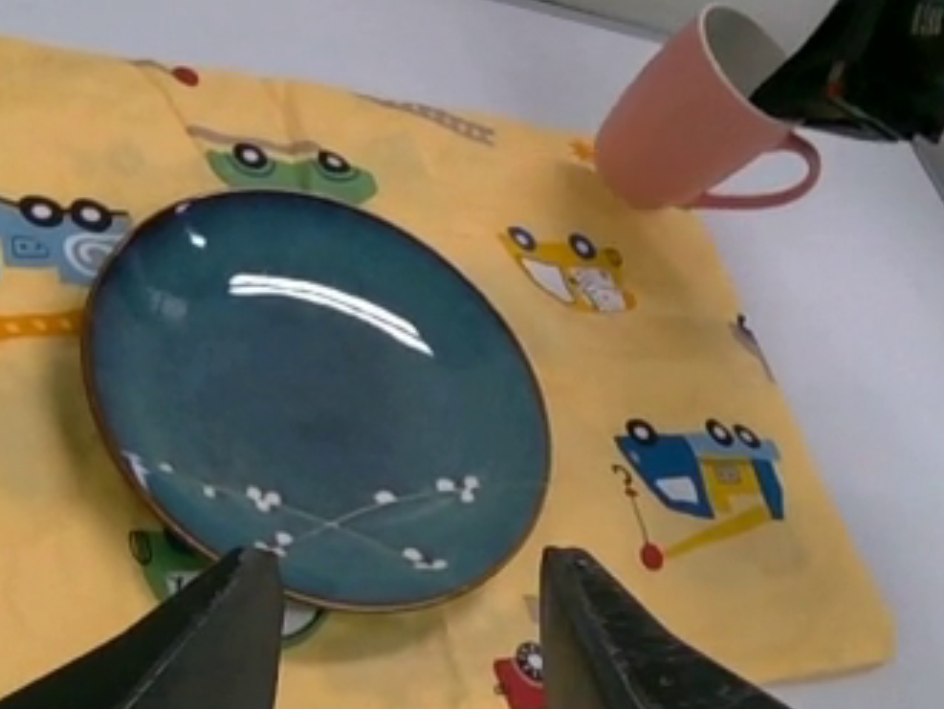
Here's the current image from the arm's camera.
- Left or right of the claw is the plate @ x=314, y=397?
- left
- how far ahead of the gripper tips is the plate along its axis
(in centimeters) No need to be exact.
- 25 centimetres
